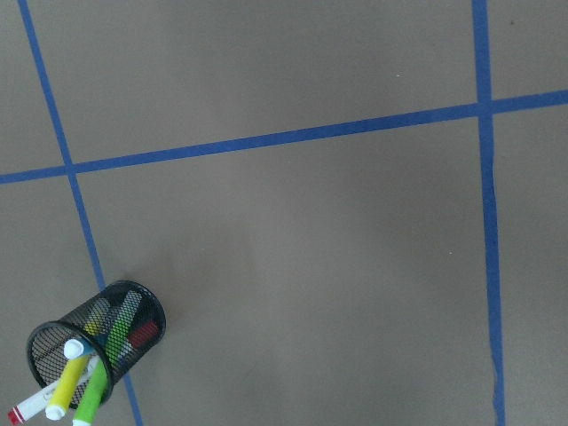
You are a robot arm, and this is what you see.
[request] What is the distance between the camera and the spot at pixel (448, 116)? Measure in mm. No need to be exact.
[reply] 310mm.
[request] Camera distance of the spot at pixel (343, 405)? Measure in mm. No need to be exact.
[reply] 411mm.
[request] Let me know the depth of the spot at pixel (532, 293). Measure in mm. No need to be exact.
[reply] 330mm.
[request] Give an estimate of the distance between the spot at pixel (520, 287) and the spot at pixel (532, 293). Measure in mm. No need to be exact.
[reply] 10mm.
